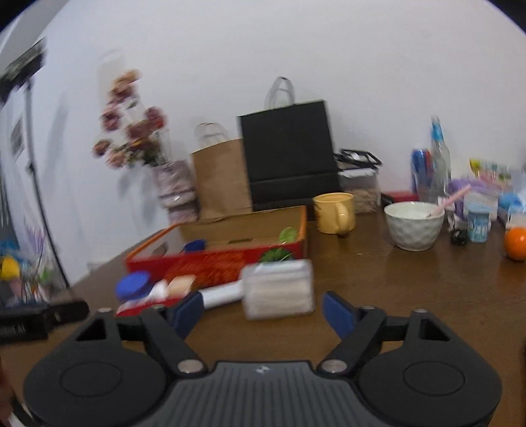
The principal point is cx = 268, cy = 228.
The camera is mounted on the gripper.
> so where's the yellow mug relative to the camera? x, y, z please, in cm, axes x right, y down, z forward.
(14.8, -6.1, 51.0)
